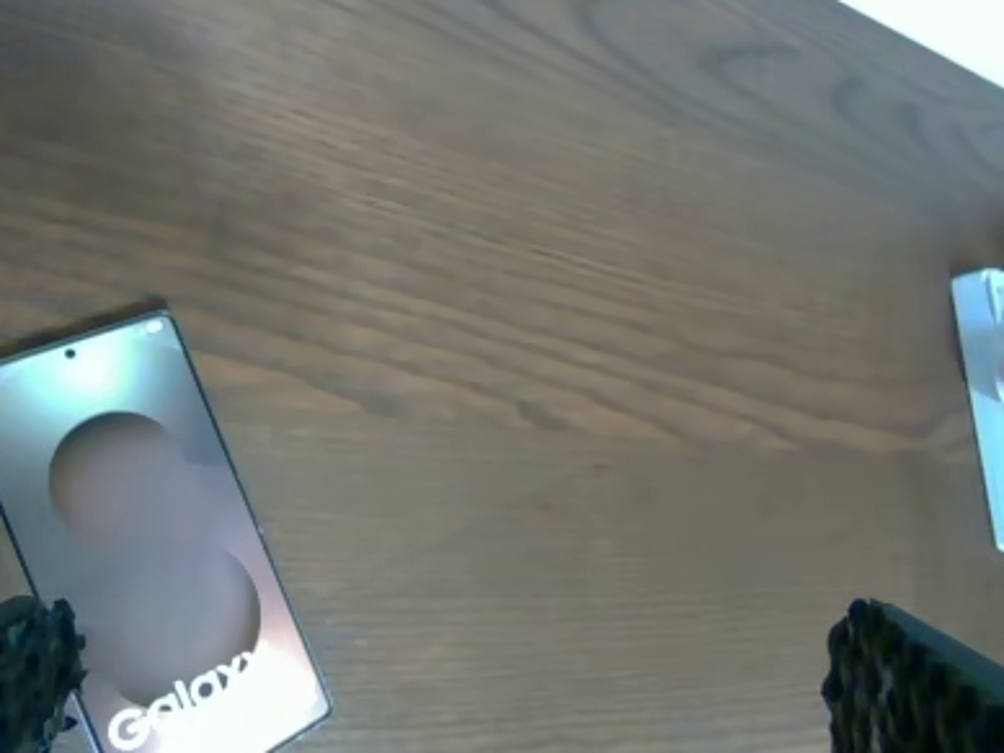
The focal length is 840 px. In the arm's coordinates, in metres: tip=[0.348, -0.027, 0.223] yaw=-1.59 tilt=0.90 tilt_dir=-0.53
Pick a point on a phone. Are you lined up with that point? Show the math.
Phone: pixel (83, 411)
Going straight down, the gripper lands at: (96, 620)
Offset right in the image ≈ -0.013 m
Offset up in the image ≈ 0.069 m
Image right, in the arm's axes = (cos(yaw), sin(yaw)) = (cos(-1.59), sin(-1.59)) = (-0.019, -1.000)
Image up, in the arm's axes = (-sin(yaw), cos(yaw)) = (1.000, -0.019)
Move = offset right * image right + offset up * image up = -0.013 * (-0.019, -1.000) + 0.069 * (1.000, -0.019) = (0.069, 0.012) m
Goal = tip + move = (0.348, -0.027) + (0.069, 0.012) = (0.417, -0.015) m
Length of the move = sqrt(0.069^2 + 0.012^2) = 0.070 m
Lined up (within 0.02 m)? 0.070 >= 0.02, so no
